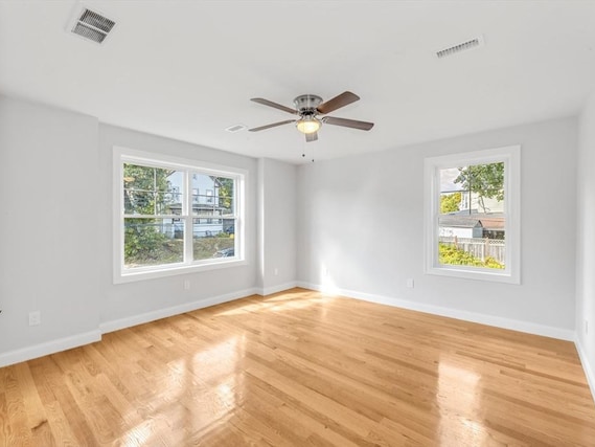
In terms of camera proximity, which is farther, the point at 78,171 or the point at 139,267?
the point at 139,267

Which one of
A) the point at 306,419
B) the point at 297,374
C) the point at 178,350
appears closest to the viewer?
the point at 306,419

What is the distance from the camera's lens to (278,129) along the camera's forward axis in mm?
3660

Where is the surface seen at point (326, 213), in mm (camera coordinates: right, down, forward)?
(553, -196, 5571)

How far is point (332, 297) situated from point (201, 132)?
339cm

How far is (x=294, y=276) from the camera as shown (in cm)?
604

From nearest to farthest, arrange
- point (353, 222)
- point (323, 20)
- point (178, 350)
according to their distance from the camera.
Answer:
point (323, 20)
point (178, 350)
point (353, 222)

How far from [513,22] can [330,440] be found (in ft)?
9.01

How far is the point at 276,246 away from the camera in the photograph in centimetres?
563

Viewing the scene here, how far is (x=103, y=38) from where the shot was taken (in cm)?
188

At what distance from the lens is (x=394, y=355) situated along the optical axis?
300 cm

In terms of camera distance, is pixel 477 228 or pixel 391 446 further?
pixel 477 228

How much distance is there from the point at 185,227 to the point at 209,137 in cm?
140

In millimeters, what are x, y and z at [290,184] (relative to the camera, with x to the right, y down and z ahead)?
(-147, -774, 5910)

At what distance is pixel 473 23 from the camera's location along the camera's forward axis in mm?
1737

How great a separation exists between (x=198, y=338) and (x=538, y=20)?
3.96 metres

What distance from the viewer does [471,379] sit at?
8.38 ft

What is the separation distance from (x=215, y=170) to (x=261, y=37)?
3.12 m

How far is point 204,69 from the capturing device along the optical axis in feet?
7.42

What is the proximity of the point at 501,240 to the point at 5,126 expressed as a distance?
562 centimetres

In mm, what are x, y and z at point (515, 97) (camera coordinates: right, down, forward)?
(2057, -1186, 2793)

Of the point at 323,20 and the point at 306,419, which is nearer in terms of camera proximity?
the point at 323,20

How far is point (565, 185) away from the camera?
11.0ft
